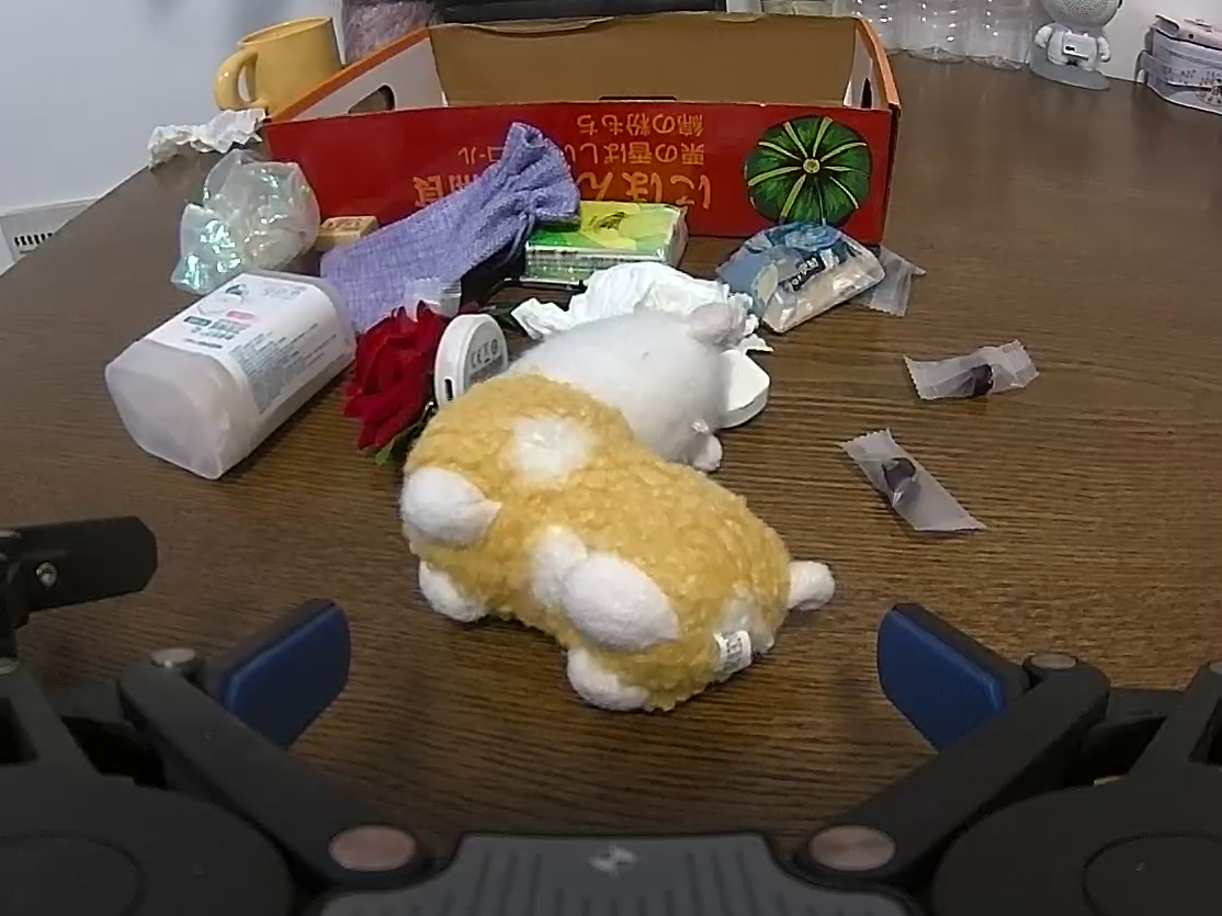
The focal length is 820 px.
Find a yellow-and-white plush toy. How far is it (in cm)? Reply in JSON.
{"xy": [538, 513], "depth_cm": 18.7}
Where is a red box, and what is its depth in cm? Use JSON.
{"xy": [751, 122], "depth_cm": 35.1}
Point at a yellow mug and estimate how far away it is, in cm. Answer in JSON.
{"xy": [282, 63], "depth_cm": 65.5}
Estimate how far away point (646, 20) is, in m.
0.538
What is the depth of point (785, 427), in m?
0.279
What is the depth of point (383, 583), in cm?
23.7
